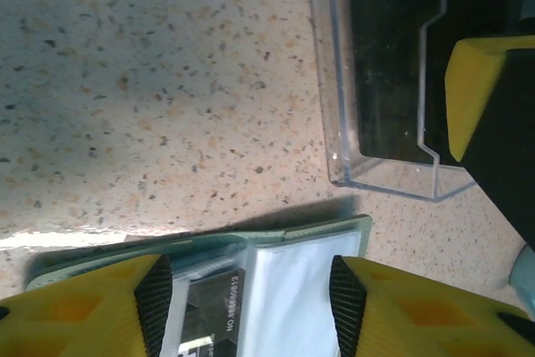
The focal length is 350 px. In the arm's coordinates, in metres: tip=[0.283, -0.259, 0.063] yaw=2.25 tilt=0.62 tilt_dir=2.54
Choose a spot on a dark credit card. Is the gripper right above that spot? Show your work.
Dark credit card: at (214, 297)
Going straight down, the gripper lands at: (173, 199)
Offset right in the picture ≈ 0.008 m
Offset up in the picture ≈ -0.040 m
Picture right, in the arm's axes = (cos(yaw), sin(yaw)) = (cos(2.25), sin(2.25)) = (-0.628, 0.778)
Picture up, in the arm's axes = (-sin(yaw), cos(yaw)) = (-0.778, -0.628)
Move = offset right × picture right + offset up × picture up = 0.008 × (-0.628, 0.778) + (-0.040) × (-0.778, -0.628) = (0.026, 0.031) m
Target = tip + move = (0.283, -0.259) + (0.026, 0.031) = (0.309, -0.228) m
Length of the move = √(0.026² + 0.031²) = 0.040 m
Lined up (within 0.02 m)? 0.040 ≥ 0.02, so no
